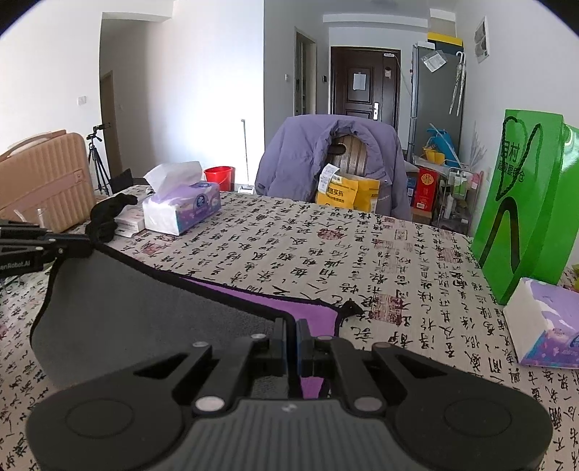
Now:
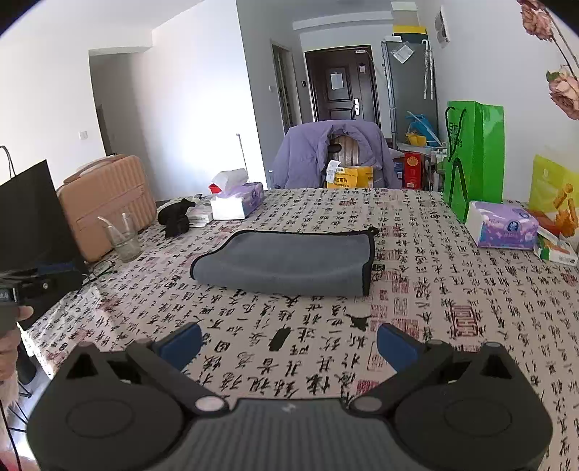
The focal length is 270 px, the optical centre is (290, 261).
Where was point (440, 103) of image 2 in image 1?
[466, 121]
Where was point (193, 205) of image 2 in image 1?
[133, 202]
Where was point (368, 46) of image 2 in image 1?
[398, 51]
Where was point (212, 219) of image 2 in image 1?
[143, 228]
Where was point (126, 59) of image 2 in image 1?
[143, 27]
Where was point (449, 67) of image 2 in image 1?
[484, 83]
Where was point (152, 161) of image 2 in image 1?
[153, 136]
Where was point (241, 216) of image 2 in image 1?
[175, 232]
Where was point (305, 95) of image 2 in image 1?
[323, 91]
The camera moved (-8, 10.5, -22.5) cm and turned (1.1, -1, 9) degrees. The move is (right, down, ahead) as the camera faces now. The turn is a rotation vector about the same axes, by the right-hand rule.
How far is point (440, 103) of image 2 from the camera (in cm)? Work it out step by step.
Same point in image 1: (466, 121)
Lens distortion: too large to triangulate
Depth by eye ≈ 216.6 cm
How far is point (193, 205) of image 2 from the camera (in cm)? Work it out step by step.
Same point in image 1: (133, 202)
Lens distortion: too large to triangulate
Depth by eye ≈ 78.1 cm
